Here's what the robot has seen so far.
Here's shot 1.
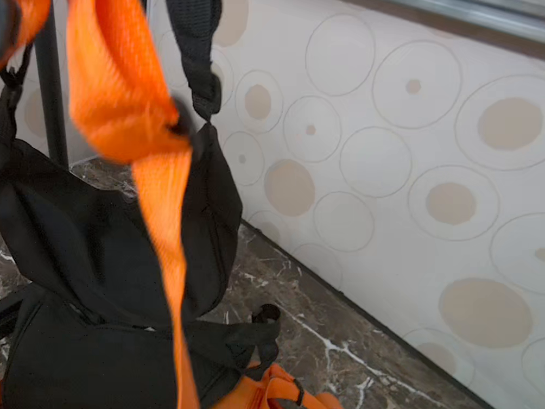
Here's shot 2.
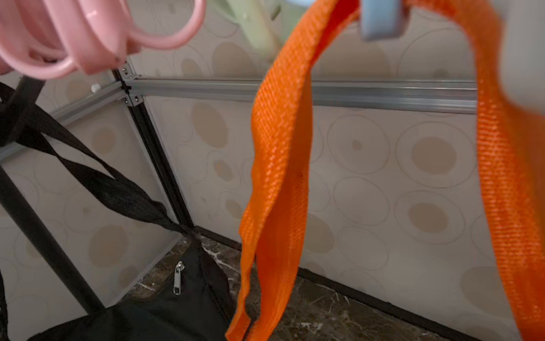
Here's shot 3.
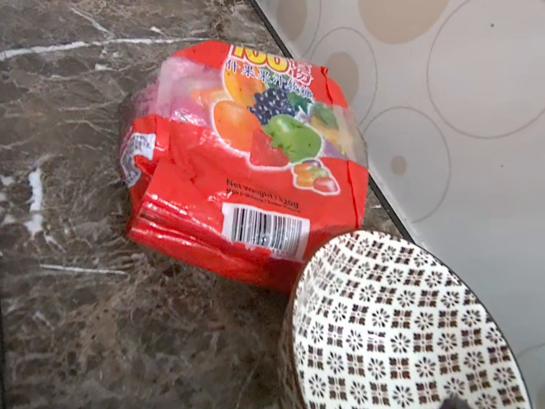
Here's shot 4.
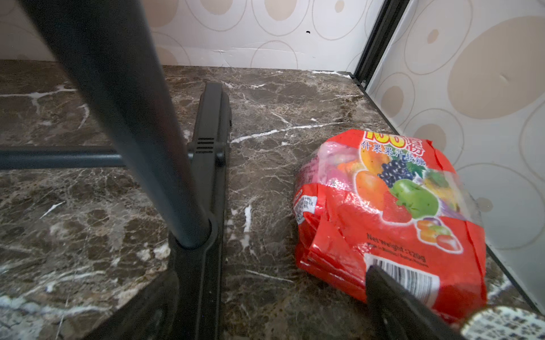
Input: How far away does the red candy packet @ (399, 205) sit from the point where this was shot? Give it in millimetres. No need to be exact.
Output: about 157 mm
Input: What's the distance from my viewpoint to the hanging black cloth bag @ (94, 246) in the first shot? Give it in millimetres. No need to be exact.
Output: about 313 mm
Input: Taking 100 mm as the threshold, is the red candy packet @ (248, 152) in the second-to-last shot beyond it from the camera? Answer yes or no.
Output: yes
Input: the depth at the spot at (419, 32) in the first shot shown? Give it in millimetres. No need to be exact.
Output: about 534 mm
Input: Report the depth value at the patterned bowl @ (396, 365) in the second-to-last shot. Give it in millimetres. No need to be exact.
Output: about 225 mm
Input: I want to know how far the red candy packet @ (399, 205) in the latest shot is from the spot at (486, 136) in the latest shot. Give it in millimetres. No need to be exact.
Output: about 212 mm
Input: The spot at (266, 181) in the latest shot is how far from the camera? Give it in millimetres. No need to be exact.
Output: about 212 mm
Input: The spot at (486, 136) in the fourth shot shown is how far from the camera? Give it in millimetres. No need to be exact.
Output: about 250 mm
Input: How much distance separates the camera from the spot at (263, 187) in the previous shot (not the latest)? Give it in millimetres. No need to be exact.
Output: about 224 mm
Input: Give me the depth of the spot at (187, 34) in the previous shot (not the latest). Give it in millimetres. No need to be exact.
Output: about 352 mm
